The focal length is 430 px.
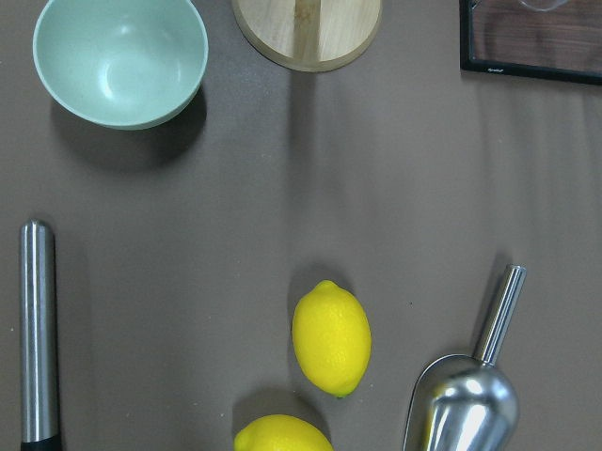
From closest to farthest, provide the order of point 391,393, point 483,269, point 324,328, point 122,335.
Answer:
point 324,328 → point 122,335 → point 391,393 → point 483,269

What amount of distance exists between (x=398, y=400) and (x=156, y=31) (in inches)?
15.79

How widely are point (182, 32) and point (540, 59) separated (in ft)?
1.199

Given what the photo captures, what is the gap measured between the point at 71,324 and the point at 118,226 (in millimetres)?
90

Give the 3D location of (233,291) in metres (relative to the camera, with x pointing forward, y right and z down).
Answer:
(0.389, -0.061, 0.060)

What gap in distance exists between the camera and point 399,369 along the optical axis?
0.399 metres

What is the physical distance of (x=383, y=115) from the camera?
1.416 feet

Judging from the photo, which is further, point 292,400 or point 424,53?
point 424,53

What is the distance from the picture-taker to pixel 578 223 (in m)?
0.445

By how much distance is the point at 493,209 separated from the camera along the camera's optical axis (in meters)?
0.434

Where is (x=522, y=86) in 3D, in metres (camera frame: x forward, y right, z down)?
(0.458, 0.232, -0.145)

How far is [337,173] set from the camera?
1.367 feet

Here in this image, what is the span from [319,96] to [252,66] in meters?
0.070

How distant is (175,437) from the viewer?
1.201 feet

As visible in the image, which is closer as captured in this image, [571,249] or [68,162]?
[68,162]

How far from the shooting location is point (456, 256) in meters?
0.422

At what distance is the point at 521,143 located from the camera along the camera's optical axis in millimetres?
448

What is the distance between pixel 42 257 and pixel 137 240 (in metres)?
0.074

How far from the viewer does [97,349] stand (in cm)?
36.7

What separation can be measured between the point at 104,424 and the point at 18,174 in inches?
8.90

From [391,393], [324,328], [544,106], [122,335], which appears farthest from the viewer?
[544,106]

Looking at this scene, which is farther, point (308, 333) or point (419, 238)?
point (419, 238)

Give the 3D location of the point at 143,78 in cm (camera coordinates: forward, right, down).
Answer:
(39.8, -14.5, -13.4)
